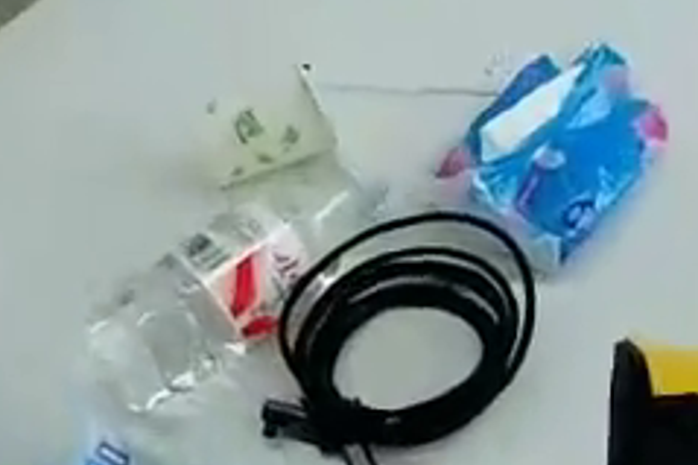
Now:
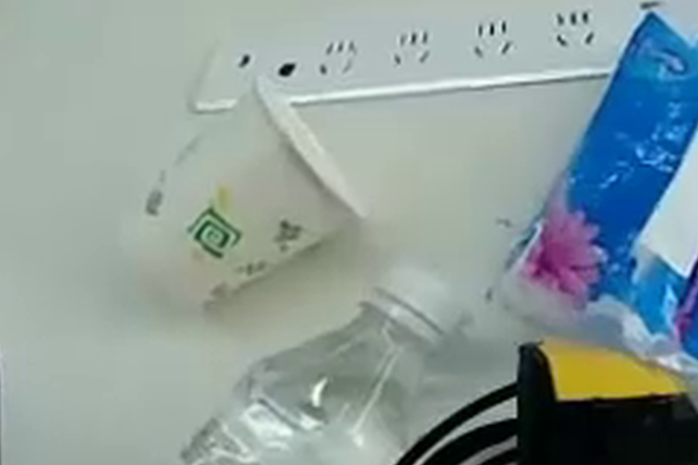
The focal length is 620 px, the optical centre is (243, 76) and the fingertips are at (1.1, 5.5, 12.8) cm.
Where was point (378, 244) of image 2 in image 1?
[343, 164]
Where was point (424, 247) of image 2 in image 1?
[374, 163]
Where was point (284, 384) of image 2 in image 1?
[272, 202]
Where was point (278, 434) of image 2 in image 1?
[269, 219]
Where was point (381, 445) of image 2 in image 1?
[327, 236]
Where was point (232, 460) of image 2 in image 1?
[239, 225]
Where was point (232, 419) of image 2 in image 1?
[242, 208]
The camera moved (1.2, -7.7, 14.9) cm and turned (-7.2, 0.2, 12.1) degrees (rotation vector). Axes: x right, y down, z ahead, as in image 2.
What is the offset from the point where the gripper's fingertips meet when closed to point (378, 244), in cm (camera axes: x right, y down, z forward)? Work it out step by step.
Same point in image 1: (343, 164)
Lens distortion: small
Corrected for the turn = (343, 164) rotated by (7.2, -0.2, -12.1) degrees = (348, 64)
Shift in y = 64 - 244 = -180 px
Pixels from centre = 64 - 76 = -12 px
Depth = (focal length * move down - pixels from centre * move ahead) / shift = (620 * (-7.7) - (-12) * 14.9) / (-180) = (-4774 - (-178.8)) / (-180) = -4595.2 / (-180) = 25.5 cm
Right of the camera ~ 5.8 cm
Down from the camera ~ 7.2 cm
Offset = (right, down, depth) - fingertips = (5.8, 7.2, 25.5) - (1.1, 5.5, 12.8) = (4.7, 1.7, 12.7) cm
Between the fingers? no
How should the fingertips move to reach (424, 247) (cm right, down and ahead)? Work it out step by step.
Same point in image 1: (374, 163)
Lens distortion: significant, but it mostly cancels in the depth
Corrected for the turn = (374, 163) rotated by (7.2, -0.2, -12.1) degrees = (378, 56)
Shift in y = 56 - 247 = -191 px
Pixels from centre = 56 - 76 = -20 px
Depth = (focal length * move down - pixels from centre * move ahead) / shift = (620 * (-7.7) - (-20) * 14.9) / (-191) = (-4774 - (-298)) / (-191) = -4476 / (-191) = 23.4 cm
Right of the camera ~ 7.2 cm
Down from the camera ~ 6.8 cm
Offset = (right, down, depth) - fingertips = (7.2, 6.8, 23.4) - (1.1, 5.5, 12.8) = (6.1, 1.3, 10.6) cm
Between the fingers? no
